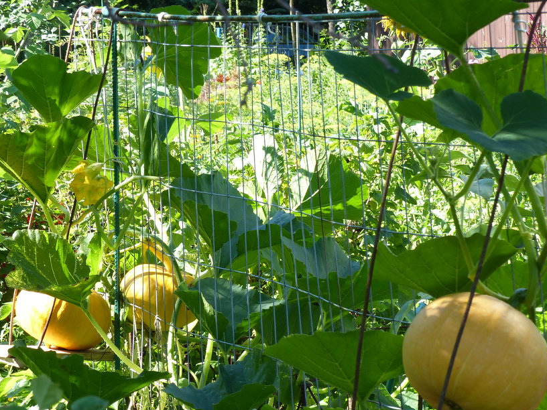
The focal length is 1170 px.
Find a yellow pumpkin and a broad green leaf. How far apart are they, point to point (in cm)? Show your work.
Yellow pumpkin: at (480, 360), depth ~ 164.1 cm
Broad green leaf: at (82, 375), depth ~ 234.7 cm
Difference across the image ~ 69.3 cm
Depth difference = 234.7 - 164.1 = 70.6 cm
Straight-line distance = sqrt(difference across the image**2 + depth difference**2) = sqrt(69.3**2 + 70.6**2) = 98.9 cm
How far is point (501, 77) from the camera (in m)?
1.791
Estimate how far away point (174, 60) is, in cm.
276.3
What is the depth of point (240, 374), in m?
2.340
